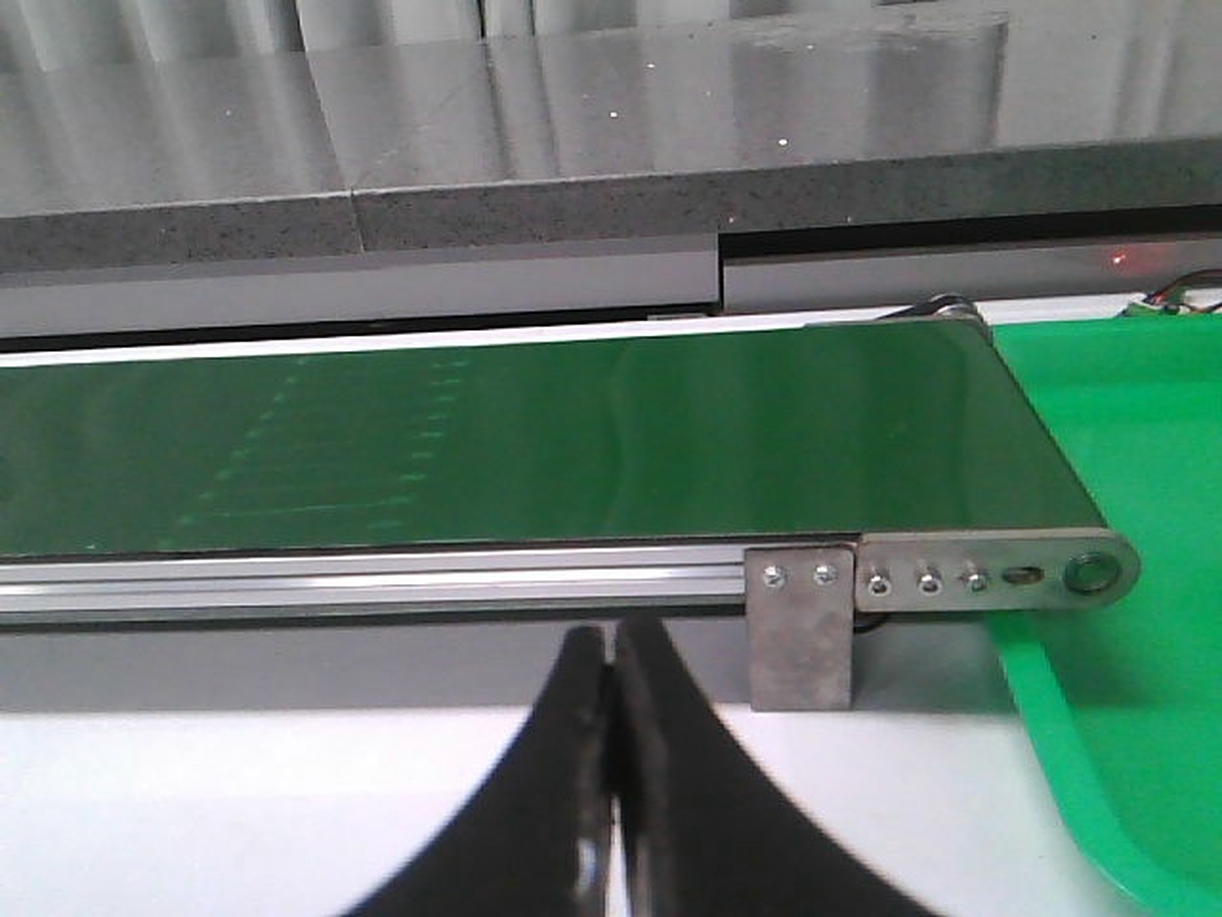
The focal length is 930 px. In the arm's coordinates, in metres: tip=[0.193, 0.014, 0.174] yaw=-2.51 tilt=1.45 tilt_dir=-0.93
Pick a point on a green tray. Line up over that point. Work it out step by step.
Green tray: at (1127, 705)
Going straight down, the gripper lands: below the image
Offset right in the image: about 0.142 m
Offset up in the image: about 0.133 m
Image right, in the arm's axes = (cos(yaw), sin(yaw)) = (cos(-2.51), sin(-2.51)) = (-0.807, -0.590)
Image up, in the arm's axes = (-sin(yaw), cos(yaw)) = (0.590, -0.807)
Move = offset right * image right + offset up * image up = 0.142 * (-0.807, -0.590) + 0.133 * (0.590, -0.807) = (-0.036, -0.191) m
Goal = tip + move = (0.193, 0.014) + (-0.036, -0.191) = (0.157, -0.177) m
Length of the move = sqrt((-0.036)^2 + (-0.191)^2) = 0.194 m
Lined up already (within 0.02 m)? 0.194 >= 0.02, so no
